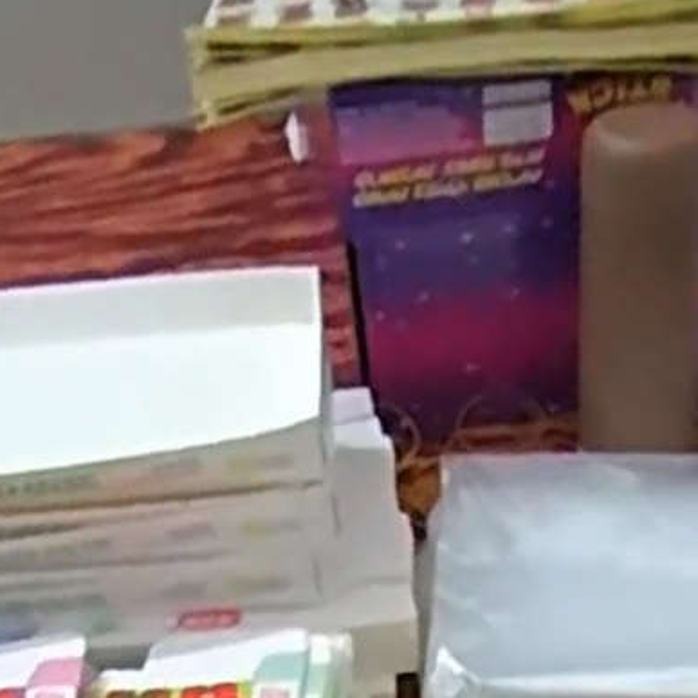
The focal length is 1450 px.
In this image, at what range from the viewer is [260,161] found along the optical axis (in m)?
1.183

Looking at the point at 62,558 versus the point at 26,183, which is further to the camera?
the point at 26,183

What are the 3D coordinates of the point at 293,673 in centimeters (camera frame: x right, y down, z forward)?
(-2.1, 12.3, 54.1)

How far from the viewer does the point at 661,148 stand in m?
0.633

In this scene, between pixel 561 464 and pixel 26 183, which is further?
pixel 26 183

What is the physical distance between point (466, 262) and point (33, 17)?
786 millimetres

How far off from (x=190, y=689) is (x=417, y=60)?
0.305 meters

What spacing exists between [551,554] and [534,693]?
85mm

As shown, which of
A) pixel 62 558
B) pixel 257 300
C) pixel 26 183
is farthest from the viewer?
pixel 26 183

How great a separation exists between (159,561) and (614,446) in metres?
0.241

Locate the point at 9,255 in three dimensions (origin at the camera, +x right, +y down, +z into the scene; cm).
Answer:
(-24.4, -6.7, 105.2)

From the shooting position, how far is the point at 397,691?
605mm

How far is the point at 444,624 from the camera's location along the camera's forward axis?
60.8cm

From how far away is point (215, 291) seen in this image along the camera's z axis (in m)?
0.664

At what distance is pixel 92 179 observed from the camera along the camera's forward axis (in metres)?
1.139

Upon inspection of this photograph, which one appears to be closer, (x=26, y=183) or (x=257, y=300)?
(x=257, y=300)

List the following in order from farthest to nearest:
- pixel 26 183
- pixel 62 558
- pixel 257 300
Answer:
pixel 26 183 → pixel 257 300 → pixel 62 558

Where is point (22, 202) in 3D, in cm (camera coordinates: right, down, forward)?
(-24.7, -10.9, 111.0)

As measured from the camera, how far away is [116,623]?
597mm

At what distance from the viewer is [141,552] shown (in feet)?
1.879

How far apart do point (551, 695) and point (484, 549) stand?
0.278 feet

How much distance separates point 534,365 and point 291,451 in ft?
0.874

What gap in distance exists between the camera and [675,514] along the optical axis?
66.5 centimetres
